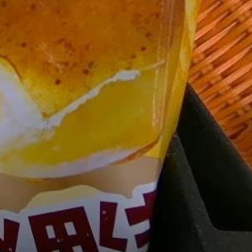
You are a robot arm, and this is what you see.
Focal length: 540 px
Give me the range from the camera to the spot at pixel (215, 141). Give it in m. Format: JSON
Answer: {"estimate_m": 0.107}
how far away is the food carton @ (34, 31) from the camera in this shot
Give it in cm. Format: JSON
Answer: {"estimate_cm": 7.8}
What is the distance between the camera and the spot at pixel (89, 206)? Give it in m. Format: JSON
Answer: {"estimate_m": 0.091}
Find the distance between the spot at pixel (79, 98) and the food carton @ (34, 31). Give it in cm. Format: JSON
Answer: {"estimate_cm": 1.3}
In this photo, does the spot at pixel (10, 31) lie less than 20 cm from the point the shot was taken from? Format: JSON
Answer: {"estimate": true}
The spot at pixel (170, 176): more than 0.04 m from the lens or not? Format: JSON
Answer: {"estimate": true}
